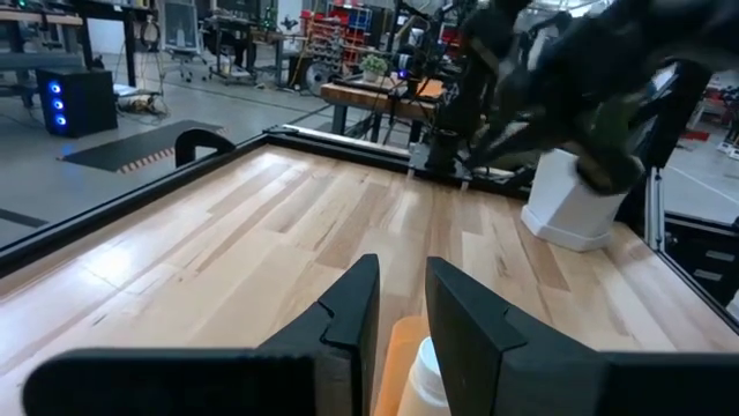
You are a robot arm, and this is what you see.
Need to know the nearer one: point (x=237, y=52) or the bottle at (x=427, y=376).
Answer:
bottle at (x=427, y=376)
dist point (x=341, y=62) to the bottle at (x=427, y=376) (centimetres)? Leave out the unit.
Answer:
424.6
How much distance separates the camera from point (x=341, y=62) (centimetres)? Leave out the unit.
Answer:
408.2
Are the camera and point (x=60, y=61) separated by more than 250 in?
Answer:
nope
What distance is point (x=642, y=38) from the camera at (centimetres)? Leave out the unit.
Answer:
25.4
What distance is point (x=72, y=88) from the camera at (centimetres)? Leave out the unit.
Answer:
287.4
